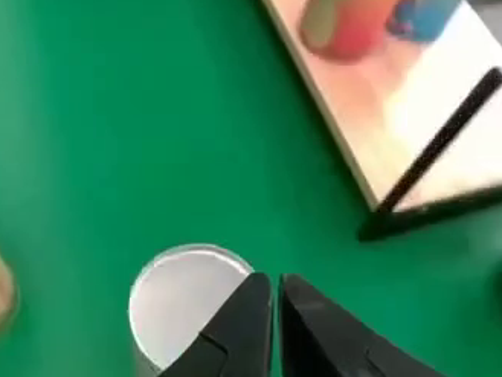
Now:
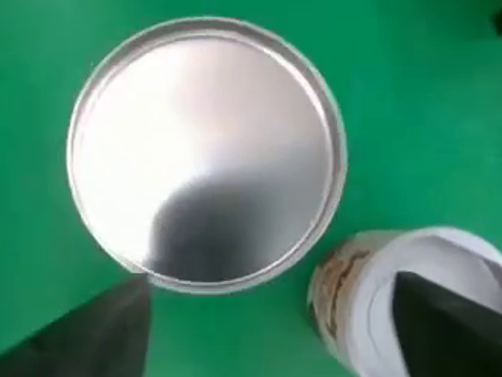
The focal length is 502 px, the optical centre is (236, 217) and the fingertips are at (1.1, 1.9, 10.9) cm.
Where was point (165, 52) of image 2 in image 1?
[175, 261]
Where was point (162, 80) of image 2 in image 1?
[180, 276]
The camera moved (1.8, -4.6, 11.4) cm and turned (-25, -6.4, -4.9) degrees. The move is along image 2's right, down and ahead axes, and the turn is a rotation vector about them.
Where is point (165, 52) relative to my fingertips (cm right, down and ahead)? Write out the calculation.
Same point in image 1: (175, 261)
Lens distortion: small
With the camera's turn undone = (175, 261) rotated by (25, 6.4, 4.9) degrees = (236, 32)
Disparity in x = 236 - 165 = 71 px
Pixels from centre = 236 - 236 = 0 px
Depth = (focal length * move right - pixels from centre * move ahead) / disparity = (502 * 1.8 - 0 * 11.4) / 71 = (903.6 - 0) / 71 = 903.6 / 71 = 12.7 cm
Right of the camera = (x - centre x) * depth / focal length = (165 - 236) * 12.7 / 502 = -1.8 cm
Down from the camera = (y - centre y) * depth / focal length = (52 - 217) * 12.7 / 502 = -4.2 cm
Offset = (right, down, depth) - fingertips = (-1.8, -4.2, 12.7) - (1.1, 1.9, 10.9) = (-2.9, -6.1, 1.8) cm
Between the fingers? no
